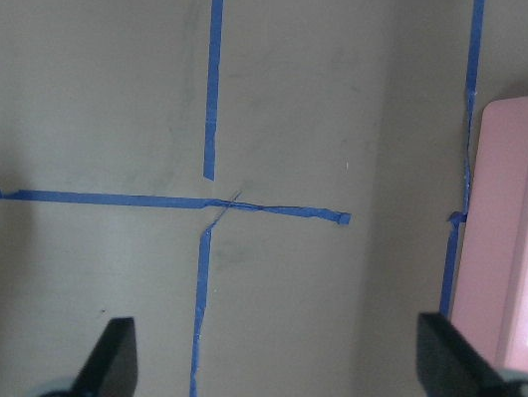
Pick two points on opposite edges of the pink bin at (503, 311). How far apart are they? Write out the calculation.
Real span ≈ 21.9 cm
Edges: (503, 100), (503, 367)
Span in pixels = 367 - 100 = 267 px
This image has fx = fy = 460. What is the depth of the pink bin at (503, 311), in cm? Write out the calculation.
Depth = focal length × real span / span in pixels = 460 × 21.9 / 267 = 37.7 cm
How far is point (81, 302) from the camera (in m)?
0.44
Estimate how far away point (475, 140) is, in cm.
43.5
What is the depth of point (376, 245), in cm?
44.3
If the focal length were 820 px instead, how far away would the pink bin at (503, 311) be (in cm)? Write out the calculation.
Depth = focal length × real span / span in pixels = 820 × 21.9 / 267 = 67.3 cm
